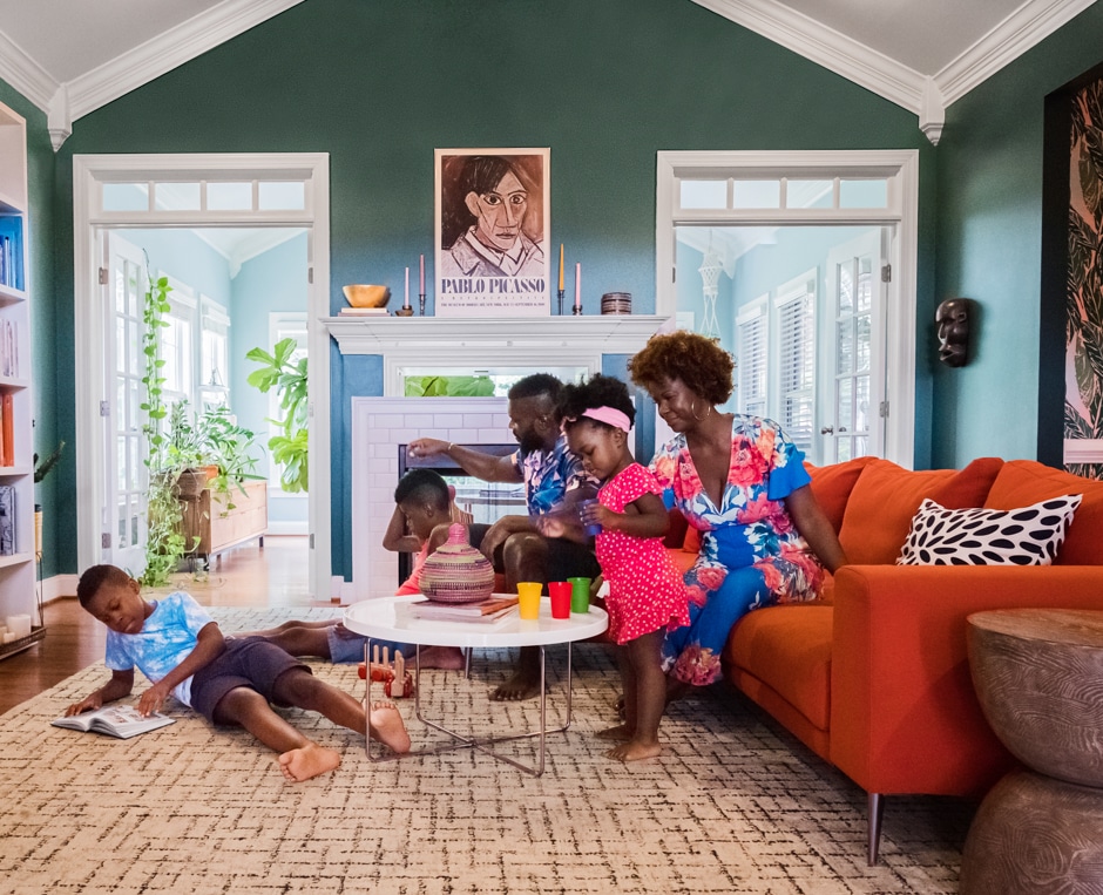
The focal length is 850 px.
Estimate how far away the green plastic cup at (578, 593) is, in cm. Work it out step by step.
Endpoints: (580, 577), (580, 613)
Actual size: about 9.4 cm
Size in the image = 613 - 577 = 36 px
Depth = focal length * actual size / size in the image = 850 * 9.4 / 36 = 221.9 cm
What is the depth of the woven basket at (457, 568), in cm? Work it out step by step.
Endpoints: (457, 523), (457, 603)
Actual size: about 19.8 cm
Size in the image = 603 - 523 = 80 px
Depth = focal length * actual size / size in the image = 850 * 19.8 / 80 = 210.4 cm
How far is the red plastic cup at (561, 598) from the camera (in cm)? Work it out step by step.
Endpoints: (559, 581), (561, 619)
Actual size: about 9.5 cm
Size in the image = sqrt((561 - 559)^2 + (619 - 581)^2) = 38 px
Depth = focal length * actual size / size in the image = 850 * 9.5 / 38 = 212.5 cm
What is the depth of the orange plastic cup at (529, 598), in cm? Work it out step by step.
Endpoints: (529, 581), (529, 620)
Actual size: about 9.4 cm
Size in the image = 620 - 581 = 39 px
Depth = focal length * actual size / size in the image = 850 * 9.4 / 39 = 204.9 cm
